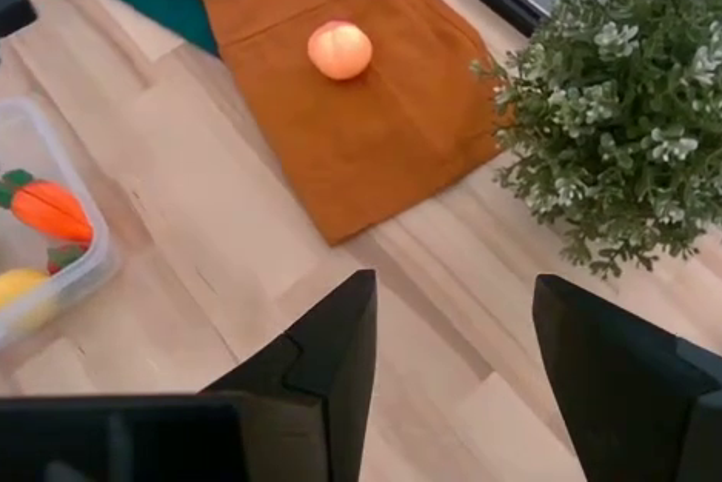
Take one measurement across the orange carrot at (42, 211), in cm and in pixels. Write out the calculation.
True span ~ 3.7 cm
Edges: (34, 228), (56, 184)
Span in pixels = sqrt((56 - 34)**2 + (228 - 184)**2) = 49 px
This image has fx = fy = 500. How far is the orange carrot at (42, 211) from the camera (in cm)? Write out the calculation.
Distance from the camera = focal length * true span / span in pixels = 500 * 3.7 / 49 = 37.8 cm
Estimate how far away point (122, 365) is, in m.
0.375
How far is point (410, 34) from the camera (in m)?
0.482
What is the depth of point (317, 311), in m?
0.084
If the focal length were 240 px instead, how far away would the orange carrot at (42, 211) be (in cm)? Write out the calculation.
Distance from the camera = focal length * true span / span in pixels = 240 * 3.7 / 49 = 18.1 cm
